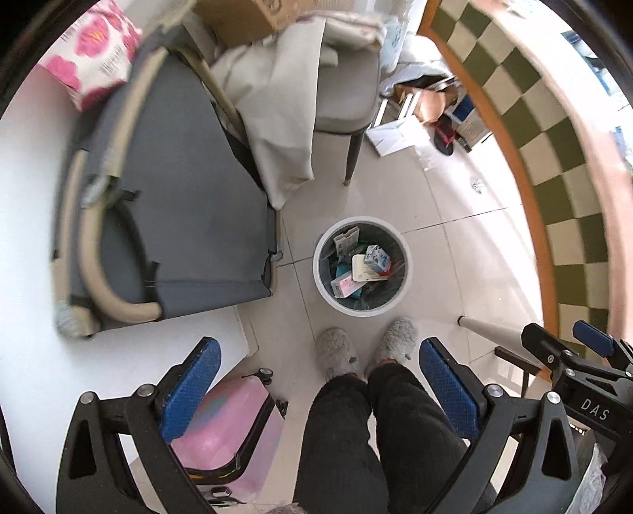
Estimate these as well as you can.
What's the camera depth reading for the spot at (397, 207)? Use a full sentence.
The range from the camera to the spot at (397, 207) is 85.4 cm.
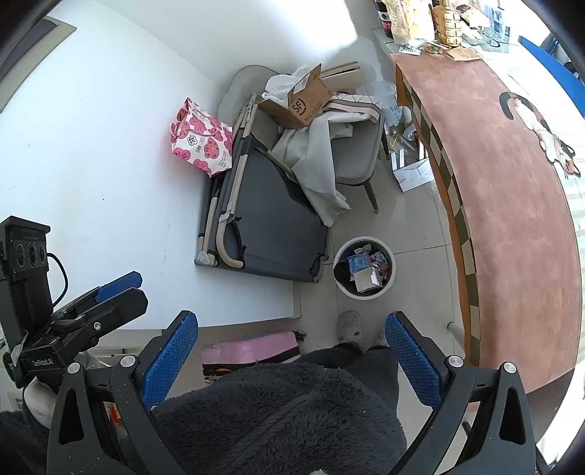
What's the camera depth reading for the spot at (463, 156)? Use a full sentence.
The range from the camera to the spot at (463, 156) is 33.1 cm.
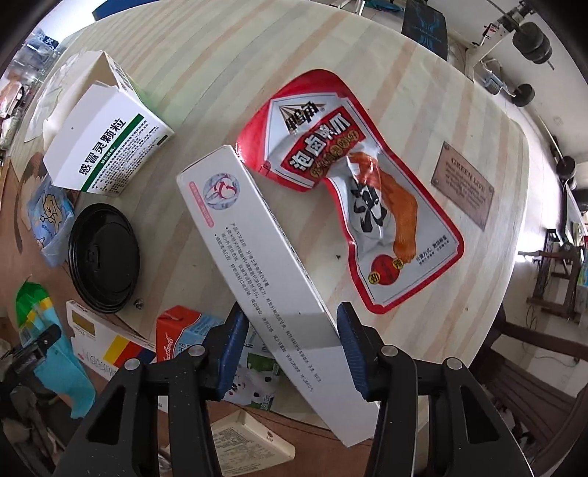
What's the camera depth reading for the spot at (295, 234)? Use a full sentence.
The range from the camera to the spot at (295, 234) is 17.3 cm.
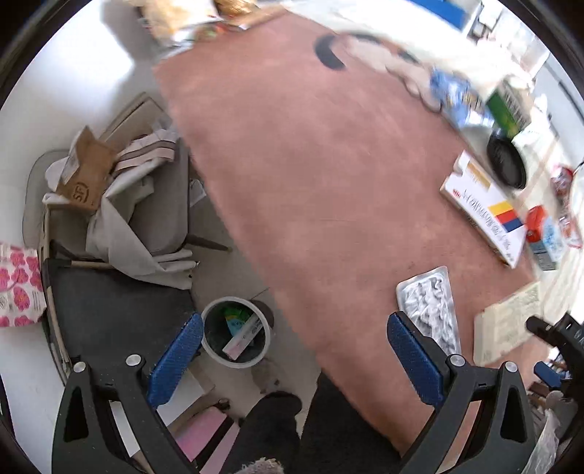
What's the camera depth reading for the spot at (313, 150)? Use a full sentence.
The range from the camera to the spot at (313, 150) is 21.8 cm.
